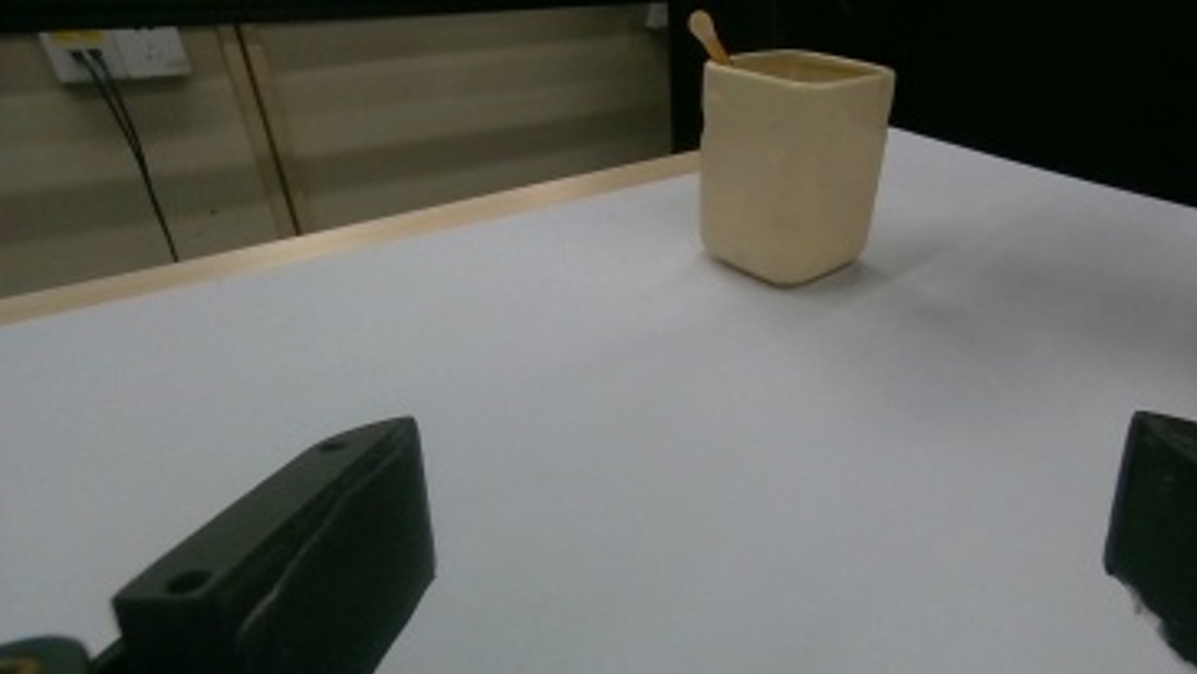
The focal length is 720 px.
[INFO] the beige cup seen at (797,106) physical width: 3.8 inches
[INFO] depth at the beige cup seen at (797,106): 13.6 inches
